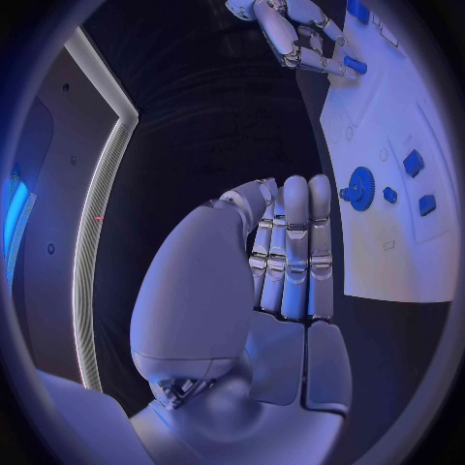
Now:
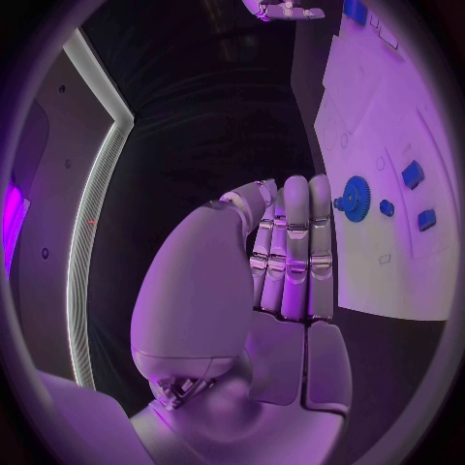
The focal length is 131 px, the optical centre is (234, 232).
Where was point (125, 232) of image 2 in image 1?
[131, 226]
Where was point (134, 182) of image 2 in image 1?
[139, 177]
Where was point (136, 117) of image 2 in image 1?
[140, 113]
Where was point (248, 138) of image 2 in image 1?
[254, 132]
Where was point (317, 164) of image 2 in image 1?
[322, 156]
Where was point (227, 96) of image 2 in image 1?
[231, 91]
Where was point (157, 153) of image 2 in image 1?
[162, 148]
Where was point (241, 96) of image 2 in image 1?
[246, 90]
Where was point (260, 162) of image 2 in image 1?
[265, 155]
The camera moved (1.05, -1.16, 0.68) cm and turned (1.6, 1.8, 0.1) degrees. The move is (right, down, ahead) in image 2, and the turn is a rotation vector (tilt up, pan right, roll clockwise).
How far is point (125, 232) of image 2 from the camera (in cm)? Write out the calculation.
Same point in image 1: (131, 226)
Lens distortion: too large to triangulate
Estimated depth ~ 90.5 cm
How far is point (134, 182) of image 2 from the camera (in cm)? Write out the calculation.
Same point in image 1: (139, 177)
Lens distortion: too large to triangulate
Estimated depth ~ 98.3 cm
